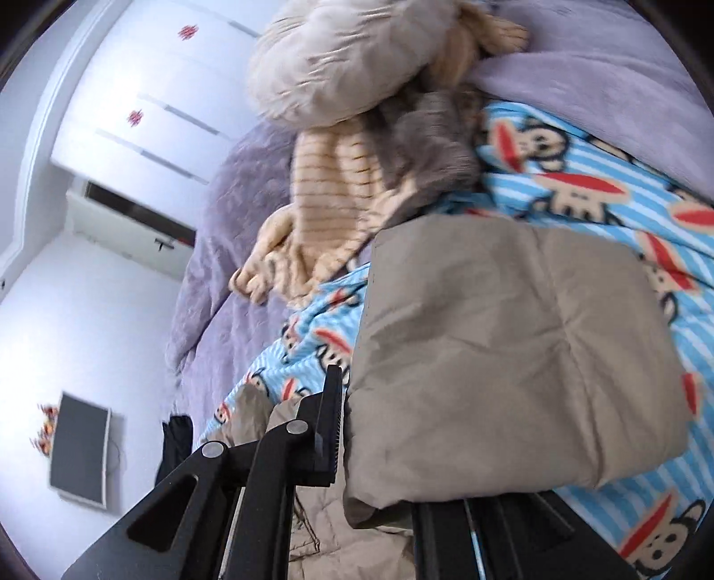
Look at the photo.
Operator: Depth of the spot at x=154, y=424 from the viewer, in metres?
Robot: 1.52
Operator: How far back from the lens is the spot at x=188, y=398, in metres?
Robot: 0.77
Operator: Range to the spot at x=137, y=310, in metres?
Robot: 2.00
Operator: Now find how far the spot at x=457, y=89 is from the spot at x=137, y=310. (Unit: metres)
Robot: 2.79
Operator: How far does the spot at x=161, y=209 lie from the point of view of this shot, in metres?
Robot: 1.72
